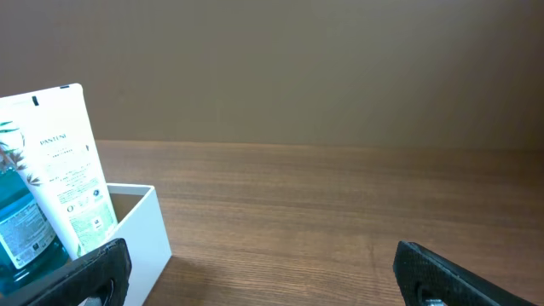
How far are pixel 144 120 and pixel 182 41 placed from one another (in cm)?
21.5

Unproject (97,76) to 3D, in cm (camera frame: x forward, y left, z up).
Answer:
(61.5, 39.3, 17.3)

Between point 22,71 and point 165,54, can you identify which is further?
point 22,71

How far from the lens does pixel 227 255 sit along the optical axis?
34.0cm

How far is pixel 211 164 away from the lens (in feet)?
1.816

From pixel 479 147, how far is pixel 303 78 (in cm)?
39.8

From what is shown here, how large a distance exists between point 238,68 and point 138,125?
11.38 inches

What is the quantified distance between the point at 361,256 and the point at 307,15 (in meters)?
0.418

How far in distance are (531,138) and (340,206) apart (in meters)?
0.454

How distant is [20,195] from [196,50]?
0.396 m

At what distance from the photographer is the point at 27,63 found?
0.623 metres

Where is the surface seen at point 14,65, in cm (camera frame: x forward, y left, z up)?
(63.0, 59.8, 20.4)

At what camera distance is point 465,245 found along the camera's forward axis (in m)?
0.341

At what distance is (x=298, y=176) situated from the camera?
19.78 inches

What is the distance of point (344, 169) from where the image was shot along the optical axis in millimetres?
523

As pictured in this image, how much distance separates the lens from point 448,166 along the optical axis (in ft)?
1.700

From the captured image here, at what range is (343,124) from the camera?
1.949 feet

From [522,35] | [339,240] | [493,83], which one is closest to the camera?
[339,240]

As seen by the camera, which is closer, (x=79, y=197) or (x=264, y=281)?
(x=79, y=197)

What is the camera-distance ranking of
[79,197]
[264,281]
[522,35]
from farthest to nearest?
[522,35], [264,281], [79,197]

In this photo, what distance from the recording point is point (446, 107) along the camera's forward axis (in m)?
0.551

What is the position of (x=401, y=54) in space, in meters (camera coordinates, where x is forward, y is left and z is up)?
(0.516, -0.242, 0.185)

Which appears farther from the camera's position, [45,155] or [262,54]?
[262,54]
